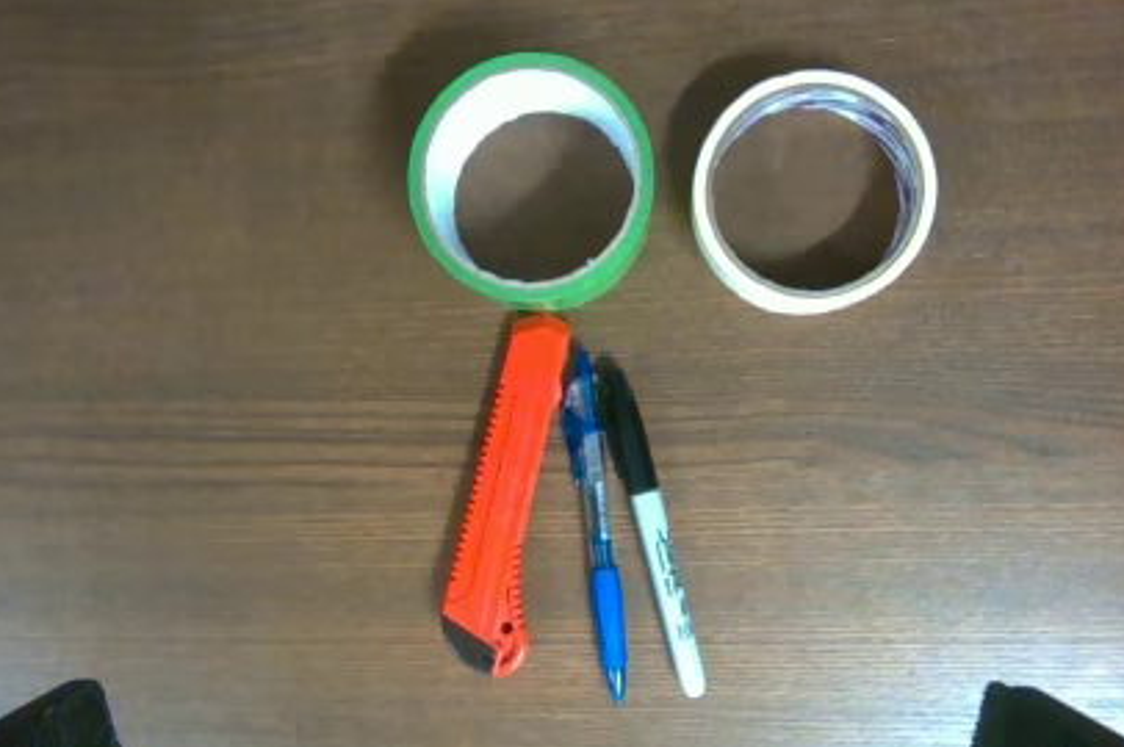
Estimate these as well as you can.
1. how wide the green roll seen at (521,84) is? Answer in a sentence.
The green roll seen at (521,84) is roughly 0.09 m across.
